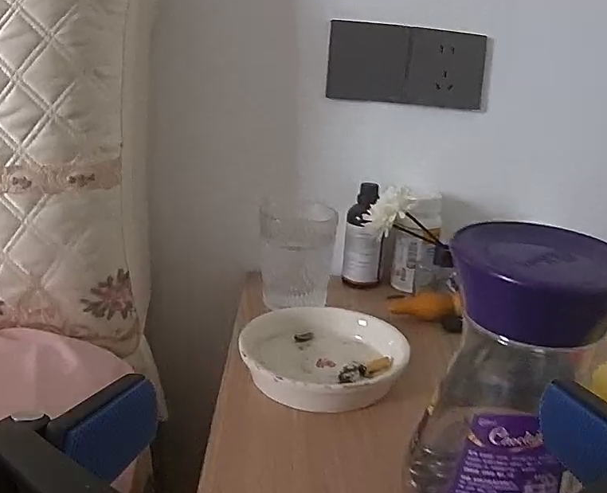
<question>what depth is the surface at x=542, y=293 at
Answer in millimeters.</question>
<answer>249 millimeters</answer>
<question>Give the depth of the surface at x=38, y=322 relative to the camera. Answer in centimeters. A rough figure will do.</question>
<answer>55 centimeters</answer>
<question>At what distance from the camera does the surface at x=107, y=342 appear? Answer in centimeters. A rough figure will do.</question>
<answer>57 centimeters</answer>
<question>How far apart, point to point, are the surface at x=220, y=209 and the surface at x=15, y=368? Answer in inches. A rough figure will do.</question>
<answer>11 inches</answer>
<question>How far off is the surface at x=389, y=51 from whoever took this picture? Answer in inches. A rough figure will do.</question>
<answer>24 inches</answer>
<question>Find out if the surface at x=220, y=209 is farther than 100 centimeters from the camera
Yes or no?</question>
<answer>No</answer>
